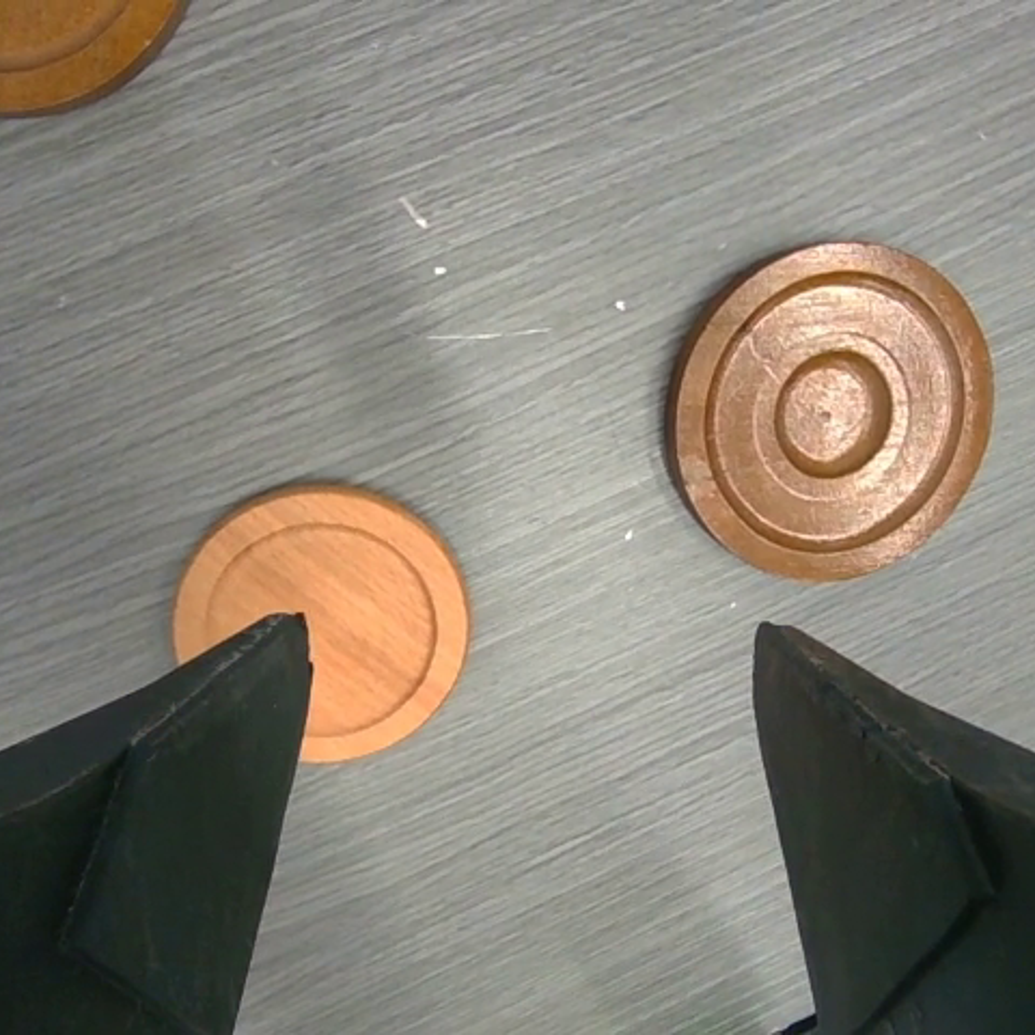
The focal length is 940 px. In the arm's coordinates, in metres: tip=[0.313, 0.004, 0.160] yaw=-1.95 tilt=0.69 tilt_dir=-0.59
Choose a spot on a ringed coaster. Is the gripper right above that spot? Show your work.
Ringed coaster: at (833, 412)
Where the gripper would land: (455, 486)
Gap right in the image ≈ 0.122 m
Gap up in the image ≈ 0.022 m
Image right, in the arm's axes = (cos(yaw), sin(yaw)) = (cos(-1.95), sin(-1.95)) = (-0.370, -0.929)
Image up, in the arm's axes = (-sin(yaw), cos(yaw)) = (0.929, -0.370)
Move = gap right × image right + gap up × image up = 0.122 × (-0.370, -0.929) + 0.022 × (0.929, -0.370) = (-0.025, -0.121) m
Goal = tip + move = (0.313, 0.004) + (-0.025, -0.121) = (0.288, -0.117) m
Distance to move = √((-0.025)² + (-0.121)²) = 0.124 m
Lined up (within 0.02 m)? 0.124 ≥ 0.02, so no
